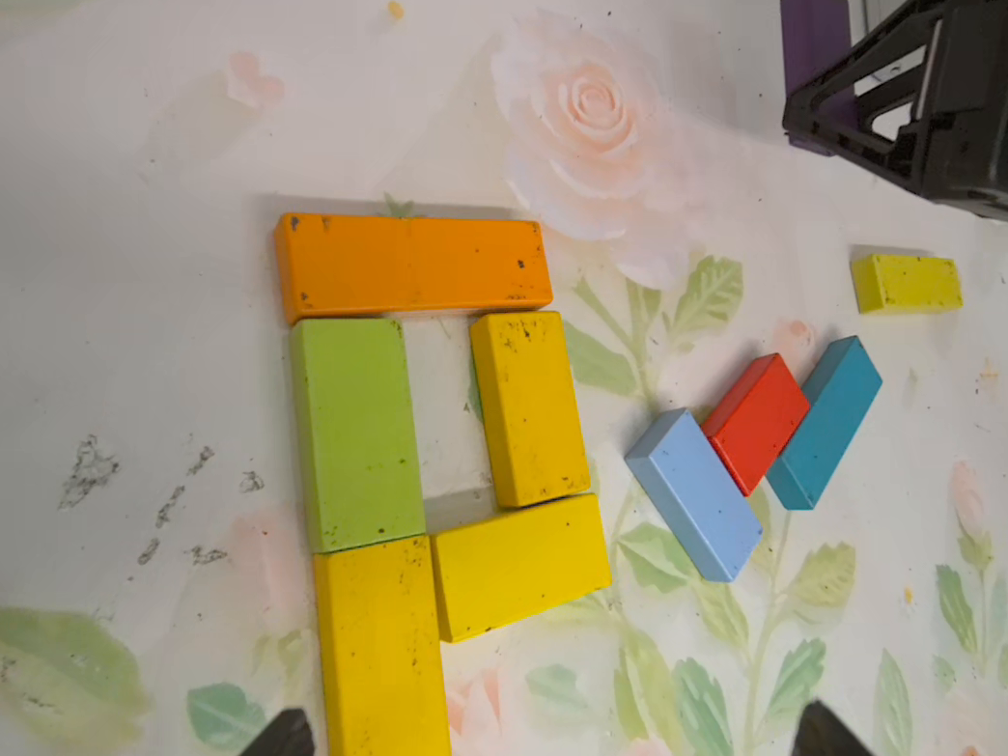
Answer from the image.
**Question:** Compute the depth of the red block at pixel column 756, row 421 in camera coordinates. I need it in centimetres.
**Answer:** About 27.4cm

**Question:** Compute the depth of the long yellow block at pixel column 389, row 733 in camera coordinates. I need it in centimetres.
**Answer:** About 17.3cm

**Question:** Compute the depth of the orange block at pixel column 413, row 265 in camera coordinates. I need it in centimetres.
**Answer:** About 20.1cm

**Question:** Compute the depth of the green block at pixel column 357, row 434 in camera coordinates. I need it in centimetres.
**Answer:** About 18.2cm

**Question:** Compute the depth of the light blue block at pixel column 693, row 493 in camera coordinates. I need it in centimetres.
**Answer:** About 24.7cm

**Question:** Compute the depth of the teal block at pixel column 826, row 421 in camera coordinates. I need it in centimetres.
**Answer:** About 30.0cm

